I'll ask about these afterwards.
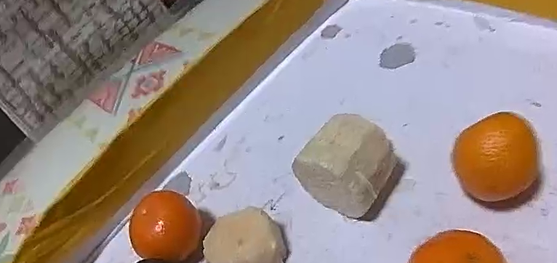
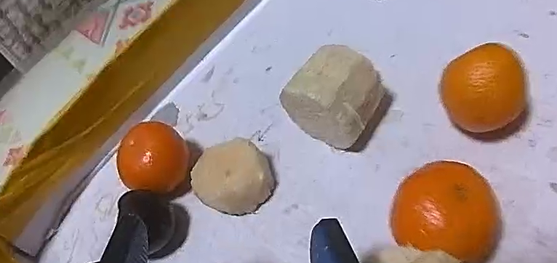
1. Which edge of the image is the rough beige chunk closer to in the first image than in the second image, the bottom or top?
bottom
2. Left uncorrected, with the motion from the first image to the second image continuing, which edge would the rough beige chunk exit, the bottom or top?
top
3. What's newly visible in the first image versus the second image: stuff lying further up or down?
up
